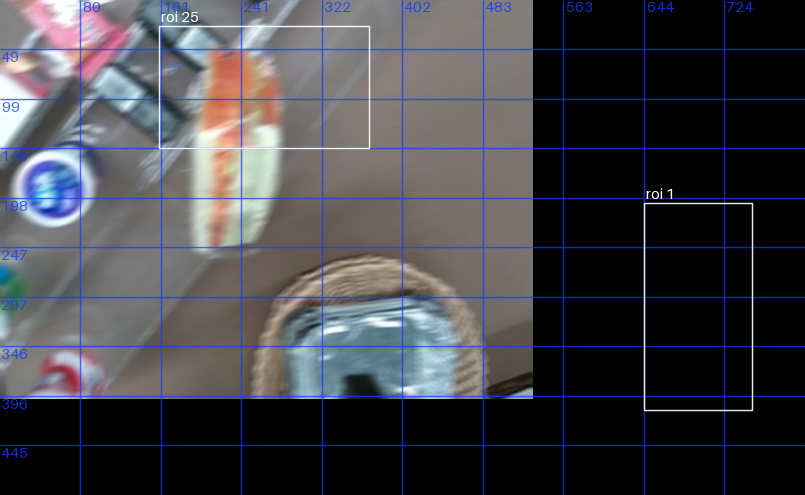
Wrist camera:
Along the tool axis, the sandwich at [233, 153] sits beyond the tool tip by 191 mm.
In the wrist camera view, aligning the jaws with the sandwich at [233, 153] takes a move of 19 mm right and 46 mm up.
